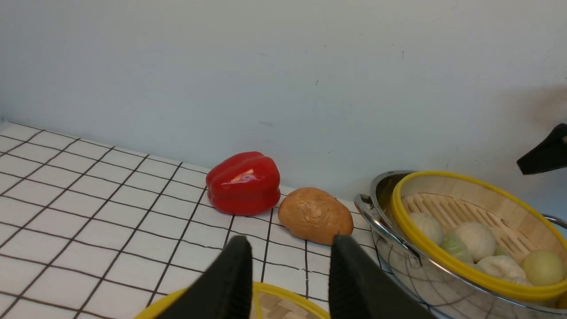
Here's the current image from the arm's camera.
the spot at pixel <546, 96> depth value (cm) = 54.8
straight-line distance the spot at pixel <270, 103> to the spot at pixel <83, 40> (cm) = 24.5
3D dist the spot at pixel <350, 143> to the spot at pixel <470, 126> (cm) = 17.0
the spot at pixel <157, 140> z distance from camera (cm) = 56.3
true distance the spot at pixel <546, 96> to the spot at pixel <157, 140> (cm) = 53.9
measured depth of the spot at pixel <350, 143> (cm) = 57.1
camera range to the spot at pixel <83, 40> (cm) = 49.8
